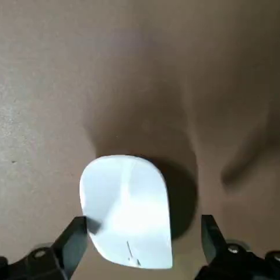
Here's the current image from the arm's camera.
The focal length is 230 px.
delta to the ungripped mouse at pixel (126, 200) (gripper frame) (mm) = left: 11, up: 19, back: 14
